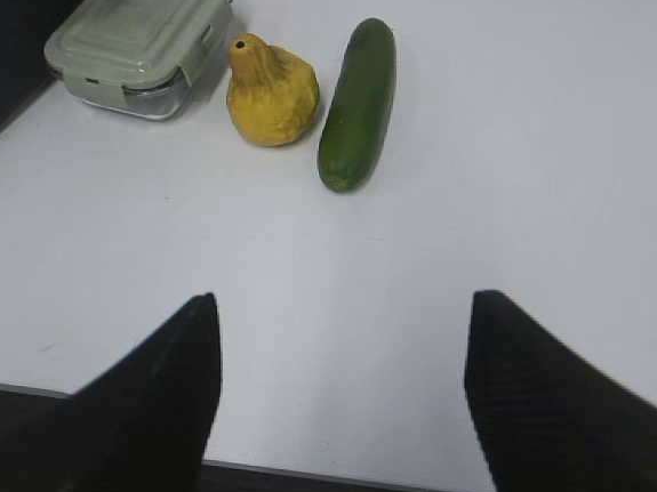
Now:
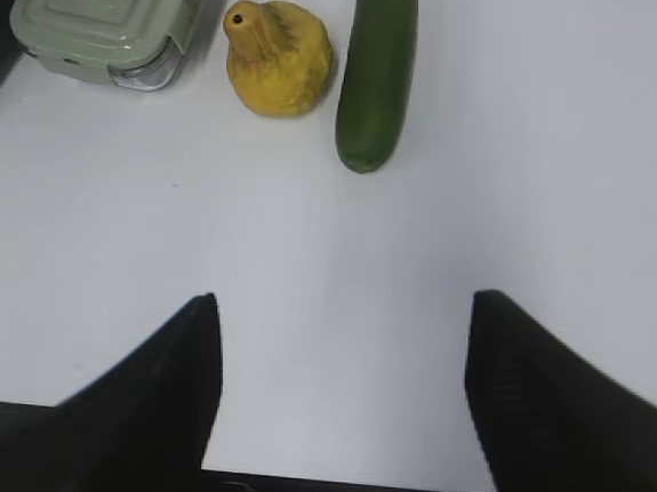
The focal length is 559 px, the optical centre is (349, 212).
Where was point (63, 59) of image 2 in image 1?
[85, 79]
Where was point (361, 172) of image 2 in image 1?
[340, 191]
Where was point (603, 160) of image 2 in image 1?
[559, 194]
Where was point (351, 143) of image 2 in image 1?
[331, 162]
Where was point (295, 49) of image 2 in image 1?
[287, 79]
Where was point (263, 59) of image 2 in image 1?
[259, 83]
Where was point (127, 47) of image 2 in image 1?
[142, 70]
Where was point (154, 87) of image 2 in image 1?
[160, 116]
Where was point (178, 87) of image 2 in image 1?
[182, 121]
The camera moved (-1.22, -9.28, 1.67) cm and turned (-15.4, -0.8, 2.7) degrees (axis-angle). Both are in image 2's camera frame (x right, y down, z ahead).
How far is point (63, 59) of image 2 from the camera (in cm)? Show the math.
Same point in image 1: (85, 79)
Lens distortion: small
Corrected for the turn = (85, 79) rotated by (15.4, 0.8, -2.7) degrees = (57, -79)
Parallax in y = -79 - 59 = -138 px
Pixels from centre = -79 - 212 = -291 px
Depth = (focal length · move down - pixels from centre · move ahead) / parallax = (559 · (-9.28) - (-291) · 1.67) / (-138) = (-5187.52 - (-485.97)) / (-138) = -4701.55 / (-138) = 34.1 cm
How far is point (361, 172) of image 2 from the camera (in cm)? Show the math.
Same point in image 1: (340, 191)
Lens distortion: small
Corrected for the turn = (340, 191) rotated by (15.4, 0.8, -2.7) degrees = (343, 36)
Parallax in y = 36 - 172 = -136 px
Pixels from centre = 36 - 212 = -176 px
Depth = (focal length · move down - pixels from centre · move ahead) / parallax = (559 · (-9.28) - (-176) · 1.67) / (-136) = (-5187.52 - (-293.92)) / (-136) = -4893.6 / (-136) = 36.0 cm
